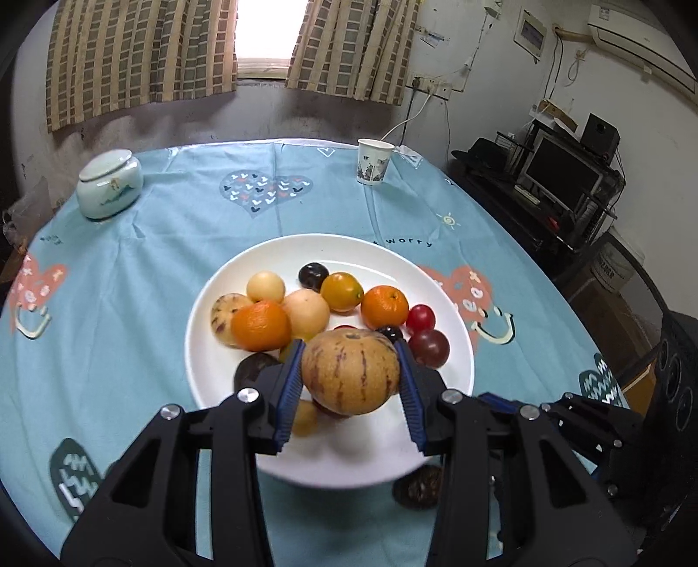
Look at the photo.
1. Need depth of the blue tablecloth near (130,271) from the camera. [centimetres] Roughly is fine.
25 cm
2. Before the grasp: does the tan striped melon-like fruit fit within a 2 cm grip aperture? Write 1 for yes and 0 for no.
0
3. For my depth test, please say which of the paper cup and the dark plum is the farther object.
the paper cup
4. Compare the depth of the monitor and the white plate. Which is farther?
the monitor
